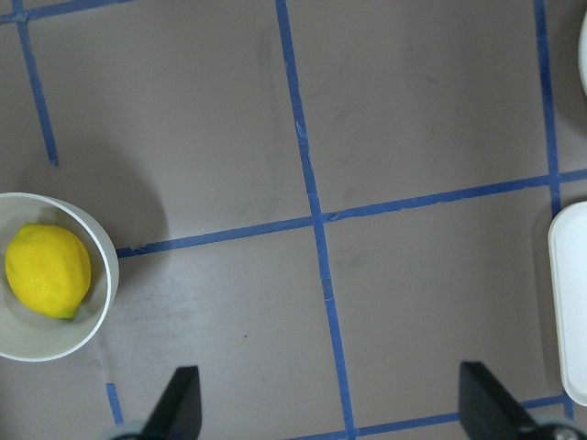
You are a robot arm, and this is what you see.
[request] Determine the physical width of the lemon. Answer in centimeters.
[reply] approx. 8.1 cm
